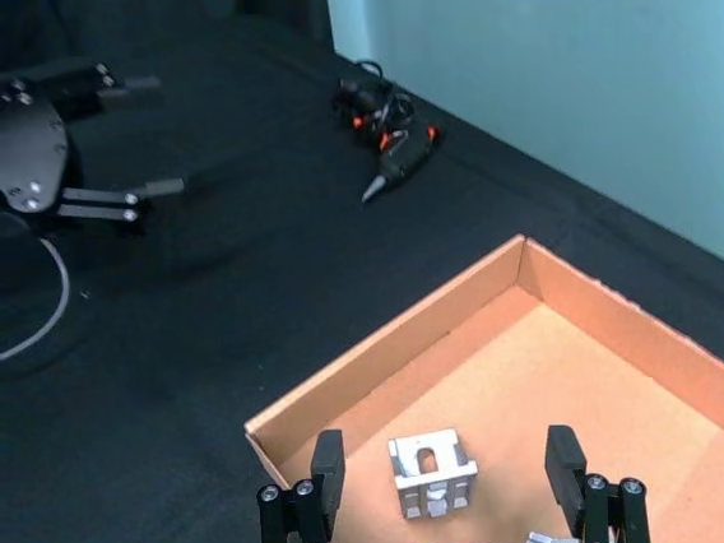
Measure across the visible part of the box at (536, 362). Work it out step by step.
True span ≈ 16.1 cm
Edge pixels: (528, 532), (542, 248)
Span in the image = √((542 − 528)² + (532 − 248)²) = 284 px
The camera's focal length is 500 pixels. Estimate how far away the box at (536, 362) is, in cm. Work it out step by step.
Depth = focal length × true span / span in the image = 500 × 16.1 / 284 = 28.3 cm
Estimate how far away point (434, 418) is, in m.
0.27
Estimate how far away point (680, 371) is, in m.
0.28
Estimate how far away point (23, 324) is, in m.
0.32
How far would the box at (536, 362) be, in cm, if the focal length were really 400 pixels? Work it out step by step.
Depth = focal length × true span / span in the image = 400 × 16.1 / 284 = 22.7 cm
